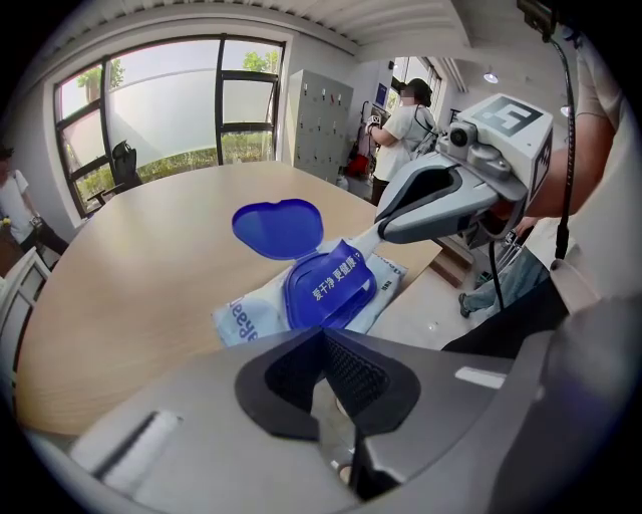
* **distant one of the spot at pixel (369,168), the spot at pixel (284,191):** The spot at pixel (369,168)
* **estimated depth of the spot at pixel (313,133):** 2.01 m
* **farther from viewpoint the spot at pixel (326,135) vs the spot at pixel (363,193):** The spot at pixel (363,193)
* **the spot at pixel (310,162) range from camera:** 2.33 m
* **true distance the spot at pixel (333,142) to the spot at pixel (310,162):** 0.57 m
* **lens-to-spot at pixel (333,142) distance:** 2.29 m
